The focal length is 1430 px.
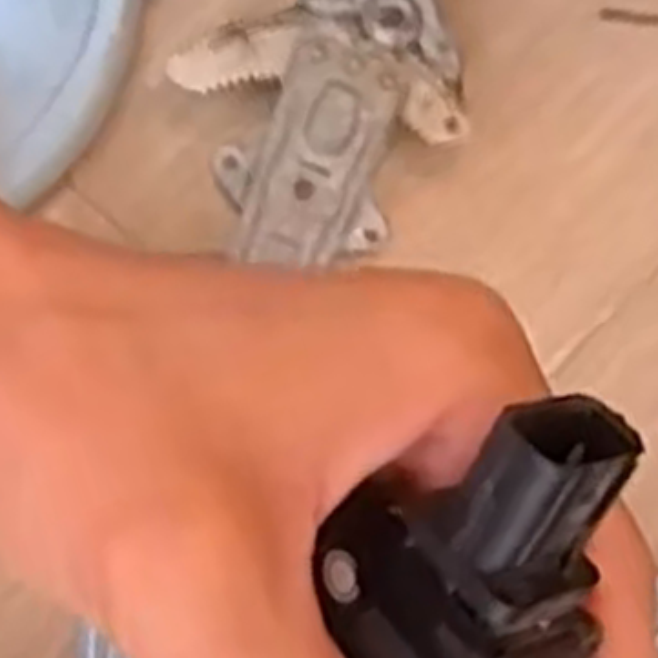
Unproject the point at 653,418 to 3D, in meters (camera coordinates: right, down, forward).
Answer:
(0.181, 0.050, 0.804)

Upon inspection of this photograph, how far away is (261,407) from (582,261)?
62.5cm

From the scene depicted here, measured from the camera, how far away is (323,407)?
20.0 centimetres

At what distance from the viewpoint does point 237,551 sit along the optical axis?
7.20 inches

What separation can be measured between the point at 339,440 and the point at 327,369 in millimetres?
11

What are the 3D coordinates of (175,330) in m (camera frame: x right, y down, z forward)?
(-0.022, 0.000, 0.205)

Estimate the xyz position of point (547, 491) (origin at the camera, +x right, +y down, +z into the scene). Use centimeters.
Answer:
(2.8, 2.1, 18.2)

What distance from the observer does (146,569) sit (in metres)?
0.181

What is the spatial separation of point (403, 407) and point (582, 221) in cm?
61.5

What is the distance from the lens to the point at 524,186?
31.18 inches

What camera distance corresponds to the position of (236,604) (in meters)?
0.182

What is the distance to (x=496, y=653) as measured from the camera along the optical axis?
0.626ft

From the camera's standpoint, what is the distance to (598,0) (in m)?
0.851

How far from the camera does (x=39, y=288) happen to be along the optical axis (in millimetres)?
212

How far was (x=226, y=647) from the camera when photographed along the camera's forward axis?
181 millimetres
